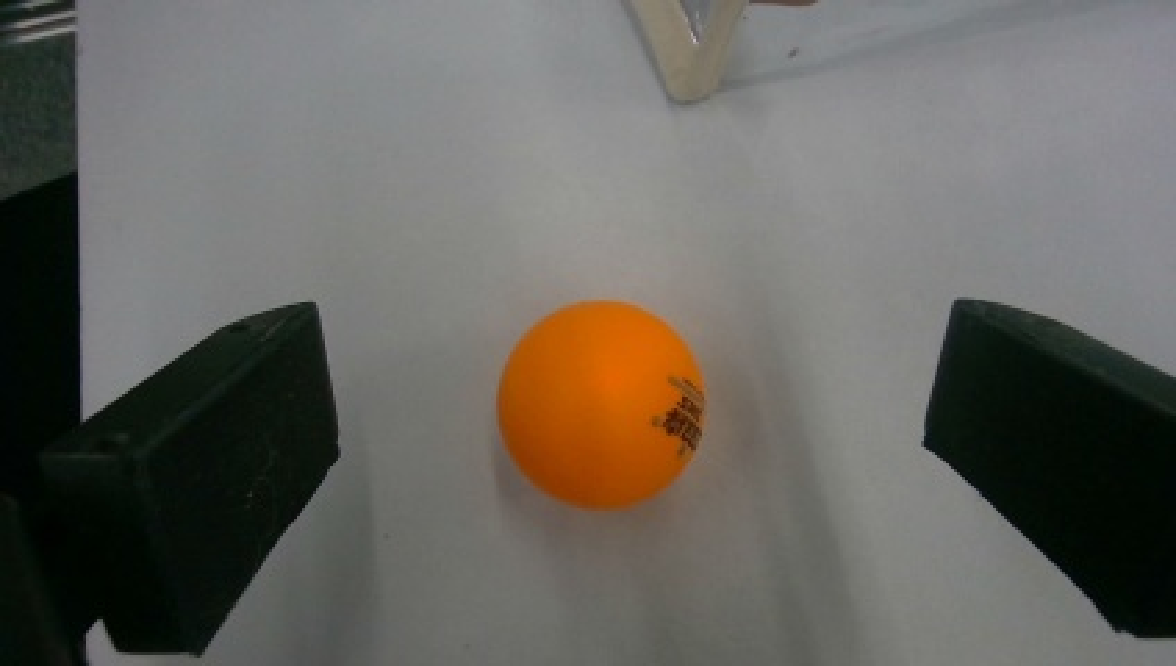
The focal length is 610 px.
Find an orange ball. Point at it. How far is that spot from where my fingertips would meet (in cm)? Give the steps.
Where the fingertips would meet: pixel (634, 367), depth ≈ 11.2 cm
Orange ball: pixel (600, 403), depth ≈ 10.2 cm
Ahead = object depth - fingertip depth = 10.2 - 11.2 = -1.0 cm
Right of the fingertips ≈ -0.7 cm
Down from the fingertips ≈ 0.5 cm
Distance = √(ahead² + right² + down²) = √((-1.0)² + (-0.7)² + 0.5²) = 1.3 cm
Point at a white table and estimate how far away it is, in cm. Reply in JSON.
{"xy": [417, 167], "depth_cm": 15.7}
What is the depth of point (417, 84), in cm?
16.3
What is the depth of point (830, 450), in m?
0.134
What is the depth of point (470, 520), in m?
0.133
